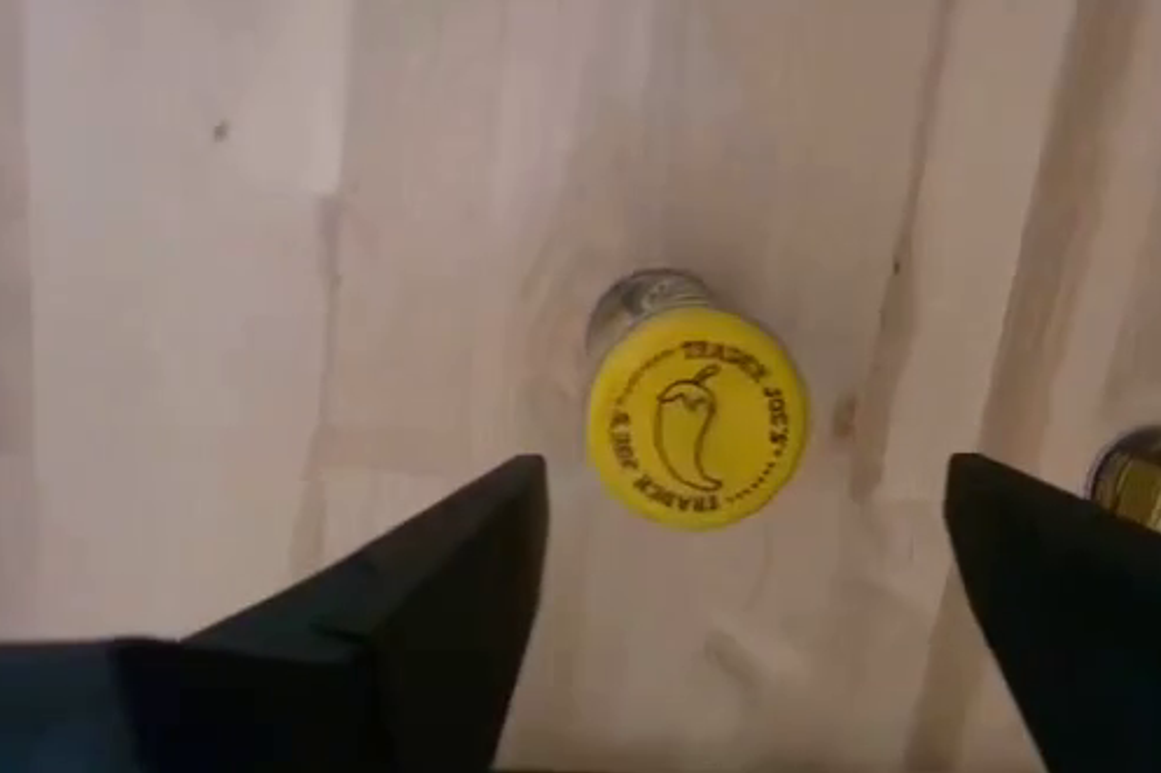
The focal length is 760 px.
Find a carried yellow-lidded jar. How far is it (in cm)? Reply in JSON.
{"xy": [699, 391], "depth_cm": 15.6}
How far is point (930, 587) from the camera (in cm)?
29.5
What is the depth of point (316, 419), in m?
0.256
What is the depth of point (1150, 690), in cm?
6.7
